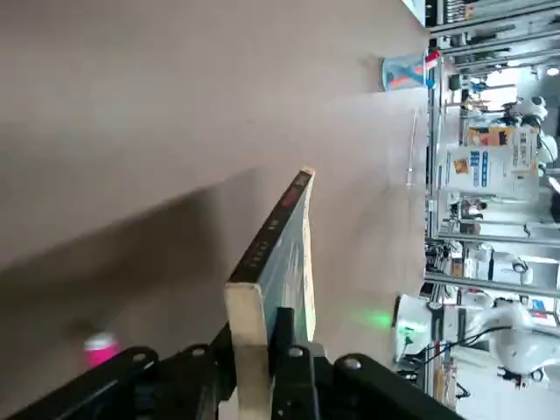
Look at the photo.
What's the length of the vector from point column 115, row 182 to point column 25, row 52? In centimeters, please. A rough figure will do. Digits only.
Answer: 9
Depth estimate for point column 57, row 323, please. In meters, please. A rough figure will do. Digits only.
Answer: 0.20
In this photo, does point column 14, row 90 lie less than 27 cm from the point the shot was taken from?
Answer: Yep.
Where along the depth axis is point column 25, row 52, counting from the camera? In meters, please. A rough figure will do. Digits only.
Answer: 0.18
